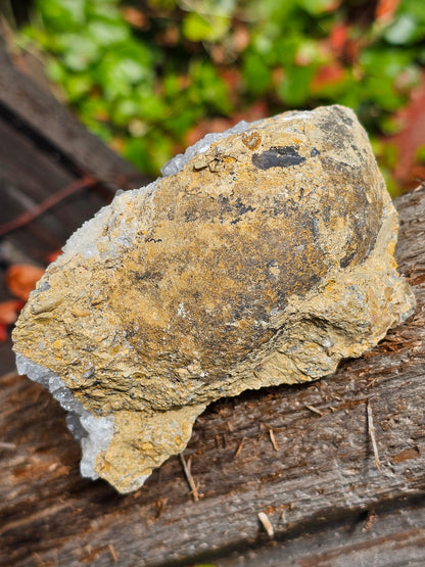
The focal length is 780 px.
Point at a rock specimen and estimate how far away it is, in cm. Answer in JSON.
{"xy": [216, 287], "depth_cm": 18.8}
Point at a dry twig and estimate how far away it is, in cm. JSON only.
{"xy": [373, 435], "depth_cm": 22.0}
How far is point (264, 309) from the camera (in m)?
0.189
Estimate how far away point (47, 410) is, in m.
0.257
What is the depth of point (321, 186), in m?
0.189
